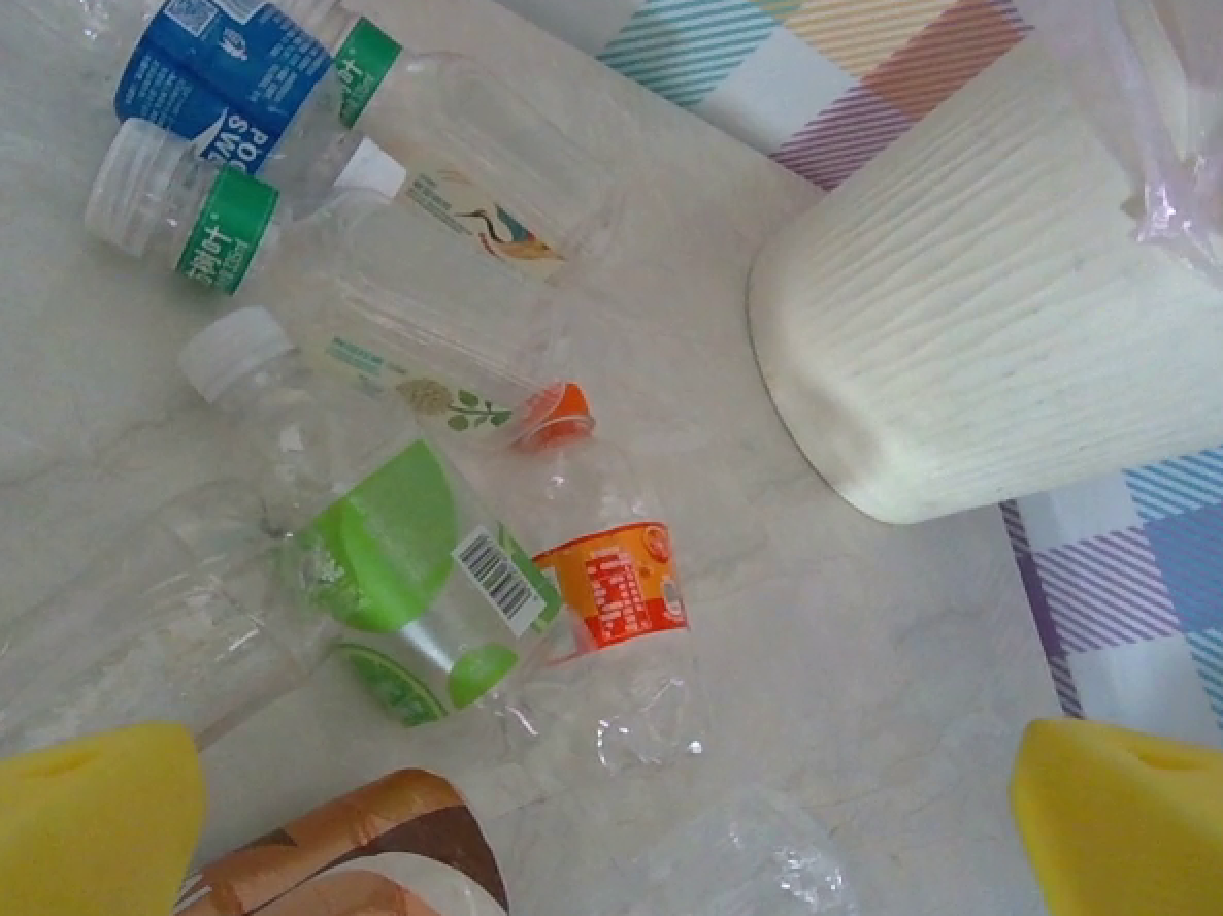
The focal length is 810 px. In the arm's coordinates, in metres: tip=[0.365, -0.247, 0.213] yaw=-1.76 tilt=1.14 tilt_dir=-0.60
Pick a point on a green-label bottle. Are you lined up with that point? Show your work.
Green-label bottle: pixel (415, 603)
Where the gripper would land if lowered vertically: (148, 862)
Error right in the picture ≈ 0.042 m
Error up in the picture ≈ 0.067 m
Picture right, in the arm's axes = (cos(yaw), sin(yaw)) = (cos(-1.76), sin(-1.76)) = (-0.188, -0.982)
Picture up, in the arm's axes = (-sin(yaw), cos(yaw)) = (0.982, -0.188)
Move = error right × picture right + error up × picture up = 0.042 × (-0.188, -0.982) + 0.067 × (0.982, -0.188) = (0.058, -0.054) m
New position = tip + move = (0.365, -0.247) + (0.058, -0.054) = (0.423, -0.301) m
Distance to move = √(0.058² + (-0.054)²) = 0.079 m
Lined up (within 0.02 m)? 0.079 ≥ 0.02, so no
